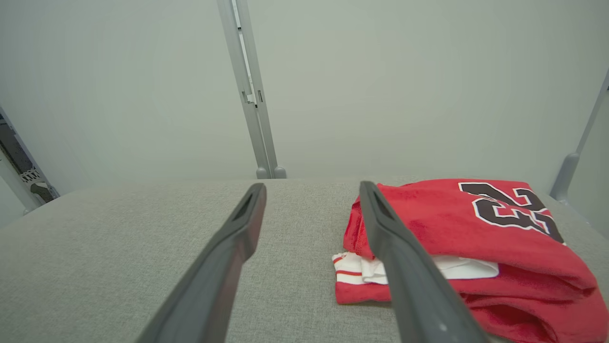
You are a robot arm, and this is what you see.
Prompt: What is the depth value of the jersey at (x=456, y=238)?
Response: 21.0 centimeters.

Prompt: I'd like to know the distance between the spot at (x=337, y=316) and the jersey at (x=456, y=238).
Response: 13.3 centimeters.

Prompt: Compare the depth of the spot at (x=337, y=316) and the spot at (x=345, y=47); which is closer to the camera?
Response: The spot at (x=337, y=316).

